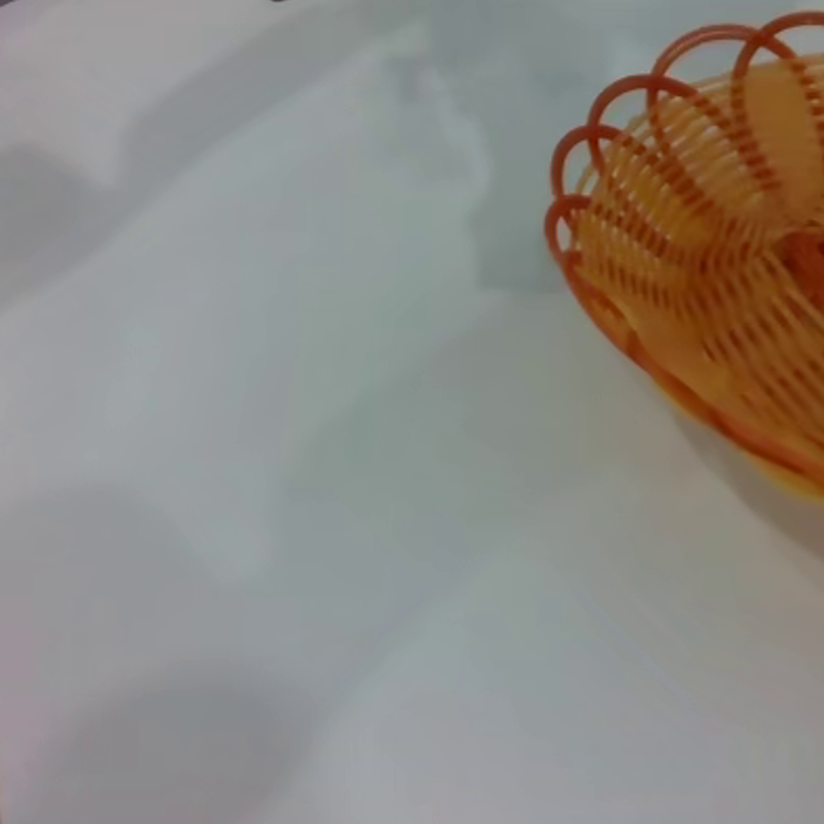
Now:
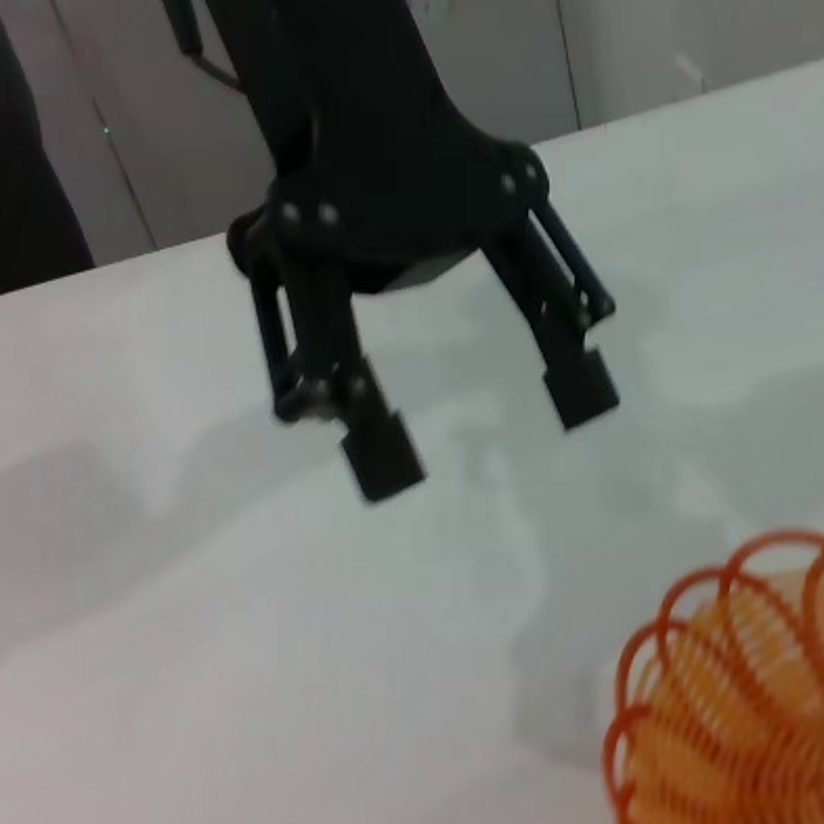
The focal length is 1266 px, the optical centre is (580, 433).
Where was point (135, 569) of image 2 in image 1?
[89, 235]
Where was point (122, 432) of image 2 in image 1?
[55, 128]
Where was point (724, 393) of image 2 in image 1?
out of view
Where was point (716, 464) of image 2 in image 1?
[647, 45]
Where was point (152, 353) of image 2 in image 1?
[71, 57]
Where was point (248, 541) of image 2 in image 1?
[195, 193]
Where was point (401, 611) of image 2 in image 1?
[354, 221]
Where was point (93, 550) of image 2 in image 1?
[45, 227]
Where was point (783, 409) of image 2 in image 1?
out of view
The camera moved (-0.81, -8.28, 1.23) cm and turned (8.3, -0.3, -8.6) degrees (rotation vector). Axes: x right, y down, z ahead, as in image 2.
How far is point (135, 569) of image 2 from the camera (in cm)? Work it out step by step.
Same point in image 1: (89, 235)
Lens distortion: small
Corrected for the turn = (89, 235) rotated by (-8.3, 0.3, 8.6) degrees = (125, 350)
Parallax in y = 350 - 569 = -219 px
Pixels from centre = 350 - 433 = -83 px
Depth = (focal length · move down - pixels from centre · move ahead) / parallax = (1266 · (-8.28) - (-83) · 1.23) / (-219) = (-10482.48 - (-102.09)) / (-219) = -10380.39 / (-219) = 47.4 cm
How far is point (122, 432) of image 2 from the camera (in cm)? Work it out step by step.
Same point in image 1: (55, 128)
Lens distortion: small
Corrected for the turn = (55, 128) rotated by (-8.3, 0.3, 8.6) degrees = (114, 245)
Parallax in y = 245 - 432 = -187 px
Pixels from centre = 245 - 433 = -188 px
Depth = (focal length · move down - pixels from centre · move ahead) / parallax = (1266 · (-8.28) - (-188) · 1.23) / (-187) = (-10482.48 - (-231.24)) / (-187) = -10251.24 / (-187) = 54.8 cm
